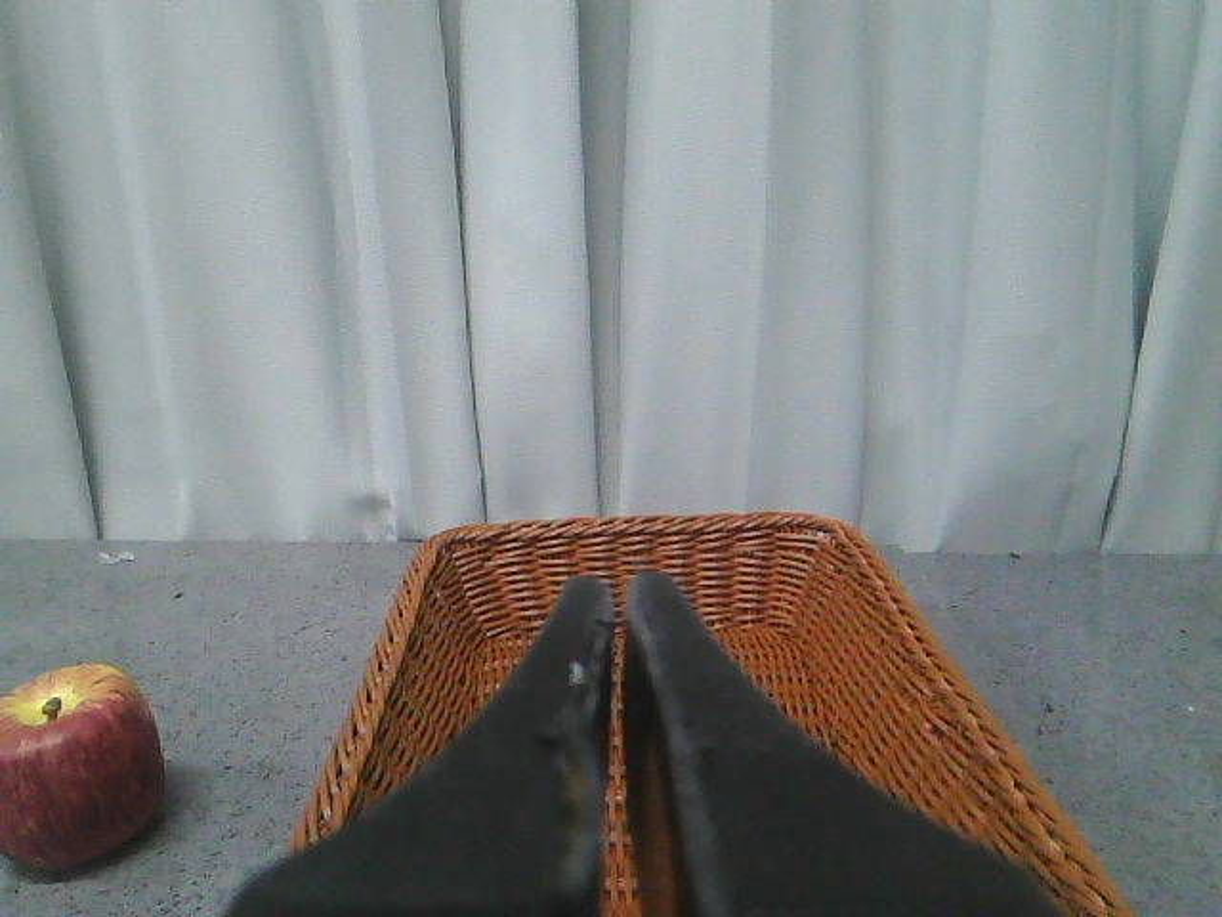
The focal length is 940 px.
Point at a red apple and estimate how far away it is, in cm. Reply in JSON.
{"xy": [83, 765], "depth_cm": 35.3}
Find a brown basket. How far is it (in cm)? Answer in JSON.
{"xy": [795, 593], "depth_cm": 52.4}
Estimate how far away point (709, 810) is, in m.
0.062
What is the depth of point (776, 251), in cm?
59.8
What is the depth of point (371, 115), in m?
0.569
